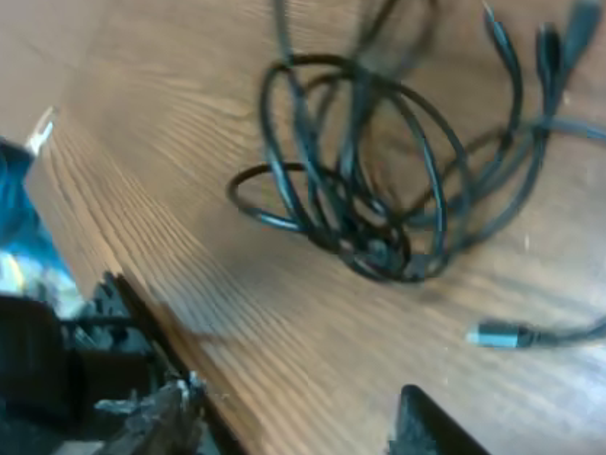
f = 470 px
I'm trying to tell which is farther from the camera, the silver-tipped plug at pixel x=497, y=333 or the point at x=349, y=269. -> the point at x=349, y=269
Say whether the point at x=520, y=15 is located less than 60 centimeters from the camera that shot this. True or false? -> true
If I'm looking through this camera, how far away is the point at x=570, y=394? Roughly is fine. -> ~21 centimeters
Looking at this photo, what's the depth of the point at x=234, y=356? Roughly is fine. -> ~35 centimeters
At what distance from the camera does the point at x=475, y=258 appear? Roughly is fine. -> ~25 centimeters
